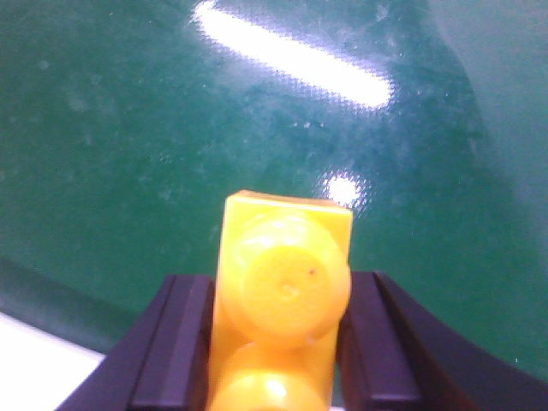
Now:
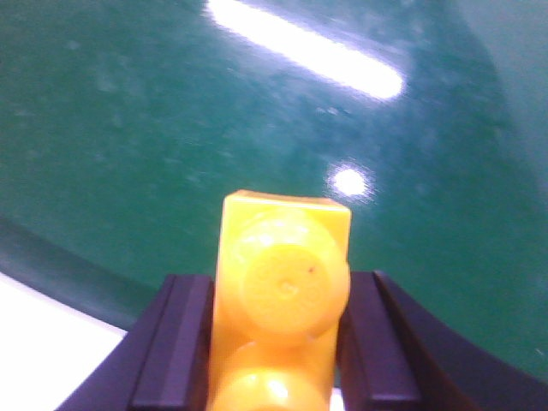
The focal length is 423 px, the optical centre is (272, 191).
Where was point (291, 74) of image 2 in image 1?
[265, 89]
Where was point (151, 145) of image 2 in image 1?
[123, 163]
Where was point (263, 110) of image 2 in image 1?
[237, 125]
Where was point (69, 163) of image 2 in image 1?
[39, 184]
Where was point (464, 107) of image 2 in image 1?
[438, 118]
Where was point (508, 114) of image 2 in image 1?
[482, 124]
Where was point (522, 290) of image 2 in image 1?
[502, 302]
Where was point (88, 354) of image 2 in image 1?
[57, 380]
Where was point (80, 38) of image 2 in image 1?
[51, 58]
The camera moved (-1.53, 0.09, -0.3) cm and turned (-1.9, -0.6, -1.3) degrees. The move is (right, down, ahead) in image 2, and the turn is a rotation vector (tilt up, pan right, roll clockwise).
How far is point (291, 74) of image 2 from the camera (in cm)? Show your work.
Match in image 1: (265, 89)
Lens distortion: small
With the camera's turn undone = (265, 89) rotated by (1.9, 0.6, 1.3) degrees = (272, 74)
Shift in x = 272 − 291 = -19 px
Pixels from centre = 272 − 272 = 0 px
Depth = (focal length × move right − pixels from centre × move ahead) / shift = (423 × (-1.53) − 0 × (-0.3)) / (-19) = (-647.19 − 0) / (-19) = -647.19 / (-19) = 34.1 cm
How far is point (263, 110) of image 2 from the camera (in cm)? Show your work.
Match in image 1: (237, 125)
Lens distortion: small
With the camera's turn undone = (237, 125) rotated by (1.9, 0.6, 1.3) degrees = (243, 110)
Shift in x = 243 − 263 = -20 px
Pixels from centre = 243 − 272 = -29 px
Depth = (focal length × move right − pixels from centre × move ahead) / shift = (423 × (-1.53) − (-29) × (-0.3)) / (-20) = (-647.19 − 8.7) / (-20) = -655.89 / (-20) = 32.8 cm
